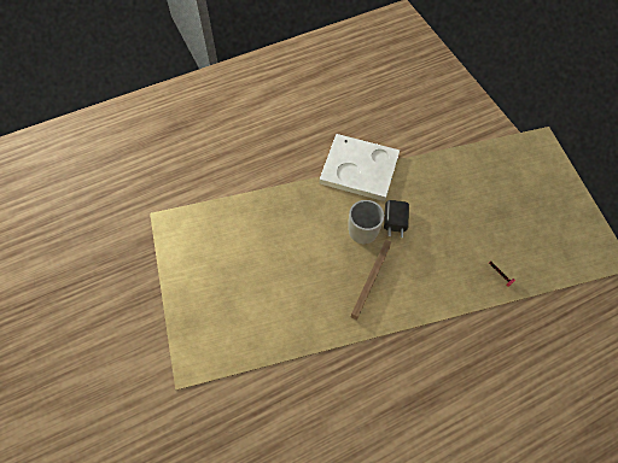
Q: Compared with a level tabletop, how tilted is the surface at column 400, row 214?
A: ~3°.
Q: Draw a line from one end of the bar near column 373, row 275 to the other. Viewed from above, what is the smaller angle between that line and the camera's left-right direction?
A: ~65°.
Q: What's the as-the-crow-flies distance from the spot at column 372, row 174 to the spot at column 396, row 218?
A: ~3.8 inches.
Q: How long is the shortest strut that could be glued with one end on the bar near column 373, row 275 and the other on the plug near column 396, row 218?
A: ~0.3 inches.
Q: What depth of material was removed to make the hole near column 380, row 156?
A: ~0.2 inches.
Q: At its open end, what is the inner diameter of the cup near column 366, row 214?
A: ~1.8 inches.
